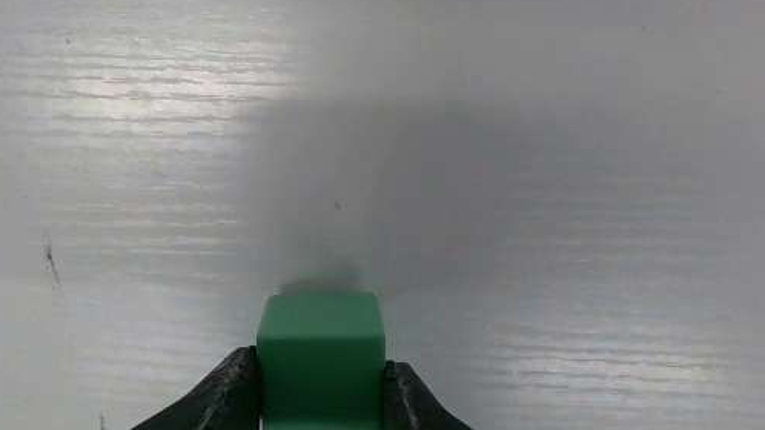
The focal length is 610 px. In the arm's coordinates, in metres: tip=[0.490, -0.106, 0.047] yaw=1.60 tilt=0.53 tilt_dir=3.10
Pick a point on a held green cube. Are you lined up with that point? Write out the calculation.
Held green cube: pixel (321, 366)
Going straight down, the gripper lands at: (322, 369)
Error right in the picture ≈ -0.001 m
Error up in the picture ≈ 0.004 m
Picture right, in the arm's axes = (cos(yaw), sin(yaw)) = (cos(1.60), sin(1.60)) = (-0.029, 1.000)
Picture up, in the arm's axes = (-sin(yaw), cos(yaw)) = (-1.000, -0.029)
Move = error right × picture right + error up × picture up = -0.001 × (-0.029, 1.000) + 0.004 × (-1.000, -0.029) = (-0.004, -0.001) m
Goal = tip + move = (0.490, -0.106) + (-0.004, -0.001) = (0.486, -0.107) m
Length of the move = √((-0.004)² + (-0.001)²) = 0.004 m
Lined up (within 0.02 m)? 0.004 < 0.02, so yes
